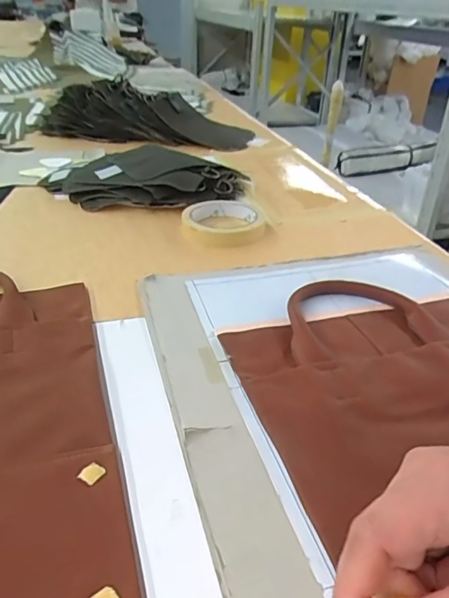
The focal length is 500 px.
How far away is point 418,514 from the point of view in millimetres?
194

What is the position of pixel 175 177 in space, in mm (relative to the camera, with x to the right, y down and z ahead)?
(-63, -155, 639)

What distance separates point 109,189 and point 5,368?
1.135ft

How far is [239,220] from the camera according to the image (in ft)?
2.004

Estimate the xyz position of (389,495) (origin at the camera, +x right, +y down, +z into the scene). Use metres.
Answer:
(0.069, 0.082, 0.205)

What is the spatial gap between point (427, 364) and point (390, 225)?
0.952 feet

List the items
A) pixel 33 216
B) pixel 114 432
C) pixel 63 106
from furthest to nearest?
pixel 63 106 > pixel 33 216 > pixel 114 432

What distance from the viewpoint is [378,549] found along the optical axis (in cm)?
19.2

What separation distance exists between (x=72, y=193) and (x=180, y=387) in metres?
0.397

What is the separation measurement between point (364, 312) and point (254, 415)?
167 millimetres

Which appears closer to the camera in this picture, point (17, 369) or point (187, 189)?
point (17, 369)

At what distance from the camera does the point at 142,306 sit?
446 millimetres

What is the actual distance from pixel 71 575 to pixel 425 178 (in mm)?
2180

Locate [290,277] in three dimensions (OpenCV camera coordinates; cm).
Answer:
(6.6, -2.2, 50.2)

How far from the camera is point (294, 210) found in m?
0.668

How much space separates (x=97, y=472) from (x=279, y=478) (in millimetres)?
106

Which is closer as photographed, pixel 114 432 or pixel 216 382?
pixel 114 432

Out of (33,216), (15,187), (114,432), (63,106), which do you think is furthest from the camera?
(63,106)

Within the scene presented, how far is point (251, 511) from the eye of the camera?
0.883 feet

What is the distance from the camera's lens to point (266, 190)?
71.9 cm

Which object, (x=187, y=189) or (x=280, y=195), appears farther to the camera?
(x=280, y=195)

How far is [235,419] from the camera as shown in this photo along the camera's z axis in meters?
0.329

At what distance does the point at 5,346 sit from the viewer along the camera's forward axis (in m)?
0.373
